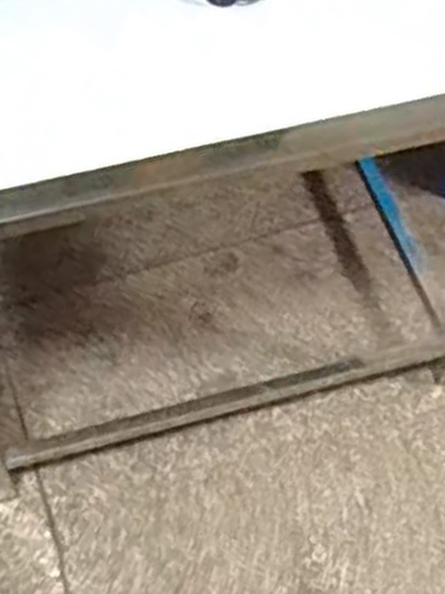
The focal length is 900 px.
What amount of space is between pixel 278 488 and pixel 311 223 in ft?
1.704

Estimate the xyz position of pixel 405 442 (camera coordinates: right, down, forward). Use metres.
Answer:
(0.293, 0.235, 1.448)

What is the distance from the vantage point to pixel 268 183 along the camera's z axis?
1.703m

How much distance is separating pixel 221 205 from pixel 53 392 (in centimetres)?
47.1

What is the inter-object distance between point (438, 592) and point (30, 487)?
2.070ft

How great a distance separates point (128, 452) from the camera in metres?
1.405

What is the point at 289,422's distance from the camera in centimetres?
145.1

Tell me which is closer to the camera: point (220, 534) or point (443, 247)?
point (220, 534)

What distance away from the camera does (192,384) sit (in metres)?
1.509

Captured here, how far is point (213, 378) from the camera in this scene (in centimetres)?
150.8

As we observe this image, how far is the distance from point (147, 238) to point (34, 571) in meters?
0.638

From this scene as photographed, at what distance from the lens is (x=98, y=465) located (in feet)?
4.560

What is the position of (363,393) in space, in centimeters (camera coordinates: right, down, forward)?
(23.2, 16.0, 148.8)

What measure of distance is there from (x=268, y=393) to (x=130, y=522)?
0.305 metres

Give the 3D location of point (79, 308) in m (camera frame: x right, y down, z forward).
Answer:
(-0.251, 0.023, 1.576)

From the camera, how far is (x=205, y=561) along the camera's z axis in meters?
1.327

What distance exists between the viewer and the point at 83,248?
1619 millimetres

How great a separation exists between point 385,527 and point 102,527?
43.1 cm

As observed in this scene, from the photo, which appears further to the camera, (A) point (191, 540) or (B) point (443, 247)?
(B) point (443, 247)

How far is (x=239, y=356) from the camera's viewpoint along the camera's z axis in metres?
1.537
